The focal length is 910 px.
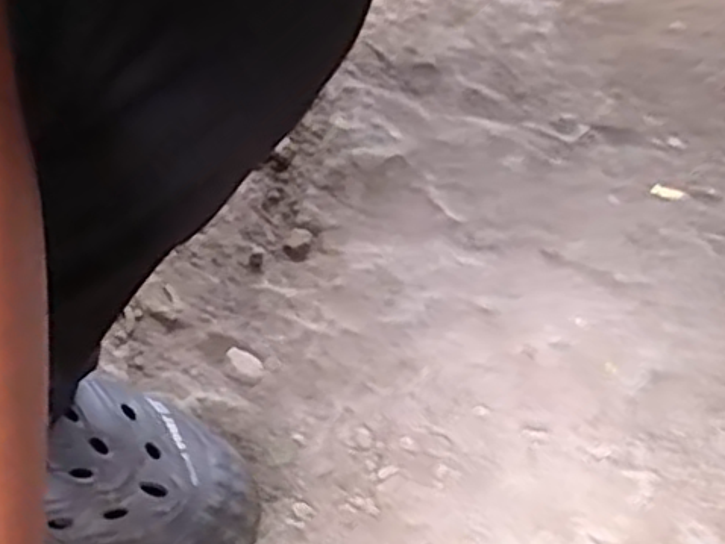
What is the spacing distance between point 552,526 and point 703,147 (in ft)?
1.26

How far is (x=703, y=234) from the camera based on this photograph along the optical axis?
0.75m

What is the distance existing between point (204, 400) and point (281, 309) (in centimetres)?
9.8

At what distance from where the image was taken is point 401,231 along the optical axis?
730 mm

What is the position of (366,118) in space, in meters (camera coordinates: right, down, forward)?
(-0.001, -0.119, 0.775)

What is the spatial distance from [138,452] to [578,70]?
0.56 metres

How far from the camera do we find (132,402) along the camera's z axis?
1.696 ft

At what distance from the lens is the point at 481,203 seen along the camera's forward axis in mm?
749

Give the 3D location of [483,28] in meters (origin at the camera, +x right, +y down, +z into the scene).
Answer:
(0.102, -0.212, 0.891)

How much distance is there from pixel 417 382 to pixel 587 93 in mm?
347

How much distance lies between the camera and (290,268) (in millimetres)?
686

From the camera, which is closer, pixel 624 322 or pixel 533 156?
pixel 624 322

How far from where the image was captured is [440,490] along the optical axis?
1.943ft

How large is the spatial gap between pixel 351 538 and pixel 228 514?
0.11 metres

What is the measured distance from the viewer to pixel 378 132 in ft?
2.52

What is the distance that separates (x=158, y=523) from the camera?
47.0cm

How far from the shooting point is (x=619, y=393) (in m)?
0.66

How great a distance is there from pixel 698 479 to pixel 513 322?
164 mm

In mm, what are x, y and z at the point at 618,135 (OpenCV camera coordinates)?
(206, -106, 824)
